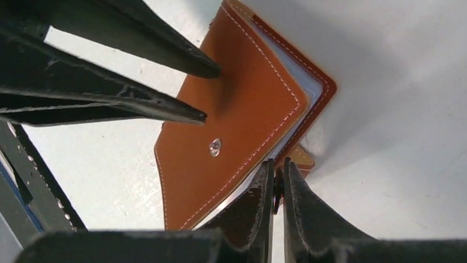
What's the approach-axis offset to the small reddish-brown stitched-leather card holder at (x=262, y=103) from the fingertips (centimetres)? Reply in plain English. Approx. 1.5 centimetres.
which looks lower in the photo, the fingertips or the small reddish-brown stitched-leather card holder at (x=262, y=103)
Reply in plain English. The fingertips are lower in the photo.
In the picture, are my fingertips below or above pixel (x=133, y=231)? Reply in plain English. The fingertips appear above pixel (x=133, y=231) in the picture.
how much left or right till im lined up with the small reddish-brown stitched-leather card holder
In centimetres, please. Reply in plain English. 0.7 centimetres left or so.
